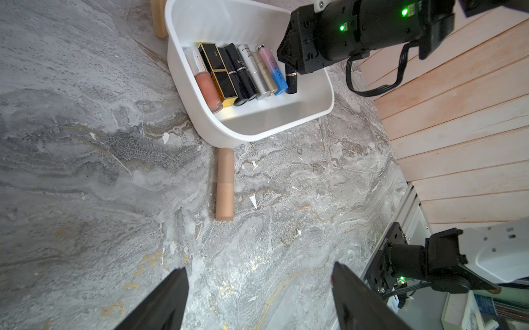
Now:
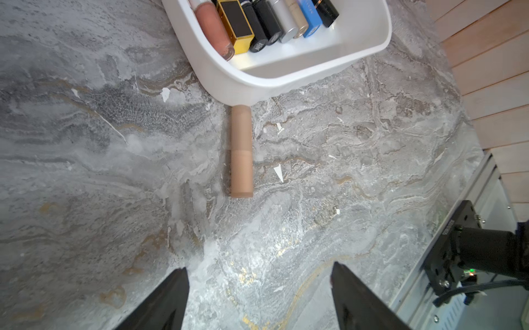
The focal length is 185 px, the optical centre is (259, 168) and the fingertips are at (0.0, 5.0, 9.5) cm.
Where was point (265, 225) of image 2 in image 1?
[242, 244]
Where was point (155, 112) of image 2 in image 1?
[157, 152]
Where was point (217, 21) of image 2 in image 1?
[211, 85]
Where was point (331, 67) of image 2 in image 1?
[292, 126]
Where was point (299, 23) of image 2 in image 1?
[271, 87]
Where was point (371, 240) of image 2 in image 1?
[325, 256]
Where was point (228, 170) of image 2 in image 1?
[213, 199]
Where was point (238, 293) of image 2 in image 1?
[219, 304]
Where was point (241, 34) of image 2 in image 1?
[228, 95]
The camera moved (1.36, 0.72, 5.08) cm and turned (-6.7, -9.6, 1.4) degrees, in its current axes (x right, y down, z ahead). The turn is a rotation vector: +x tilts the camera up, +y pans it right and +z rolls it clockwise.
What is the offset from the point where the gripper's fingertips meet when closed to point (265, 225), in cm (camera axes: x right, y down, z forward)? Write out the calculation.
Same point in image 1: (242, 244)
Lens distortion: small, but non-square pixels can throw off triangulation
Depth: about 18.7 cm
Right of the camera: about 0.6 cm
Down from the camera: about 5.3 cm
From the fingertips = (right, down, depth) - fingertips = (0.6, 5.3, 18.7) - (0.0, 5.0, 9.5) = (0.6, 0.3, 9.2) cm
Would closing now pinch that exact spot? no
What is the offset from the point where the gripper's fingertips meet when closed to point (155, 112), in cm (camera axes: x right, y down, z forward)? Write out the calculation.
Same point in image 1: (157, 152)
Lens distortion: small
Without the rotation = (157, 152) rotated by (6.7, 9.6, -1.4) degrees = (193, 134)
Disparity in x = 193 - 155 = 38 px
Pixels from centre = 193 - 259 = -66 px
Depth = (focal length * move right - pixels from centre * move ahead) / disparity = (185 * 1.36 - (-66) * 5.08) / 38 = (251.6 - (-335.28)) / 38 = 586.88 / 38 = 15.4 cm
Right of the camera: about -8.7 cm
Down from the camera: about -4.4 cm
From the fingertips = (right, down, depth) - fingertips = (-8.7, -4.4, 15.4) - (0.0, 5.0, 9.5) = (-8.7, -9.4, 5.9) cm
Would closing now pinch that exact spot? no
